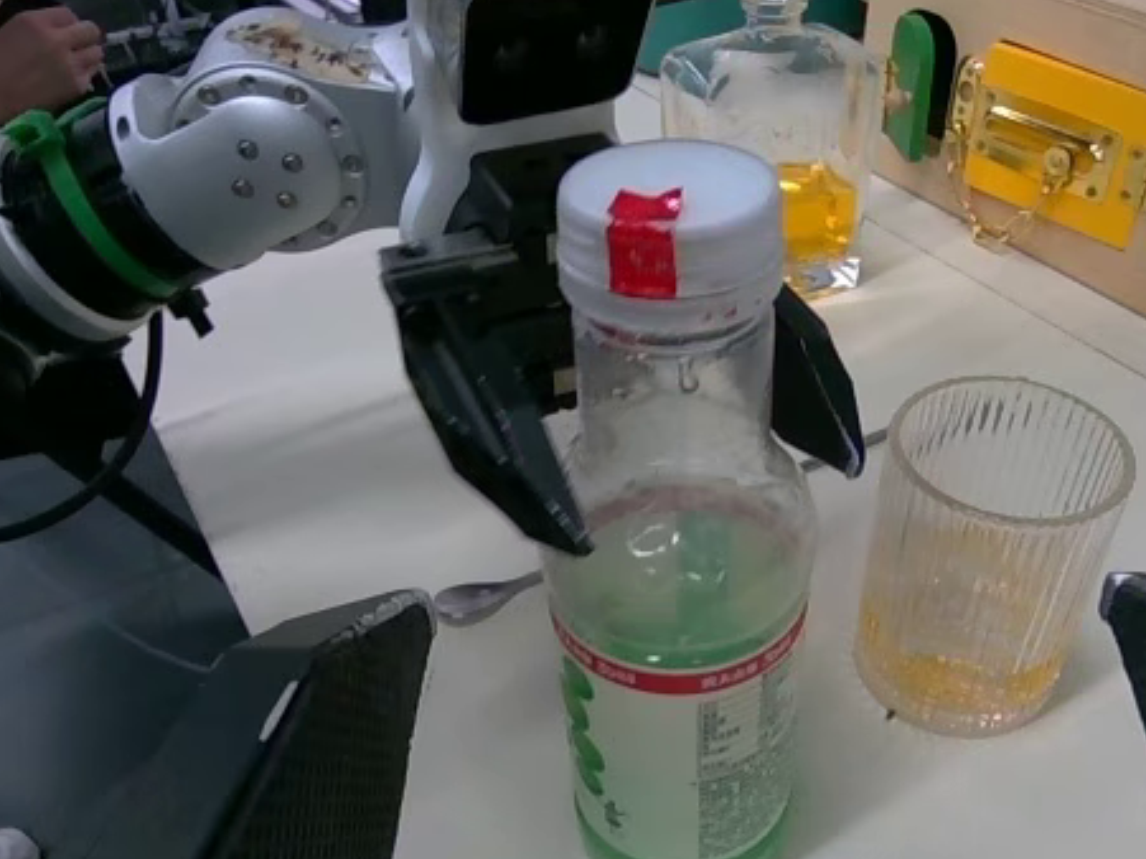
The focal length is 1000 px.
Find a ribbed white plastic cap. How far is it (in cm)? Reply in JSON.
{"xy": [669, 224], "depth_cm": 15.6}
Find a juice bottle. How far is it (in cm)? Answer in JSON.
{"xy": [679, 679], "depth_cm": 21.4}
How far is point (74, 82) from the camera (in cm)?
89.1
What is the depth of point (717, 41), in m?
0.450
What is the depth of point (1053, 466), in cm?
30.1
